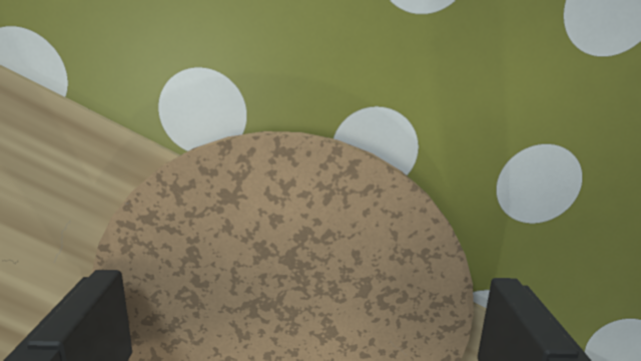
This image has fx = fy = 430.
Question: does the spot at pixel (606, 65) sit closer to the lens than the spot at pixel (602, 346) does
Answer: yes

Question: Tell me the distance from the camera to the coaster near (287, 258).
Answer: approx. 106 mm

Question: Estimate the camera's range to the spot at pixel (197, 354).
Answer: approx. 116 mm

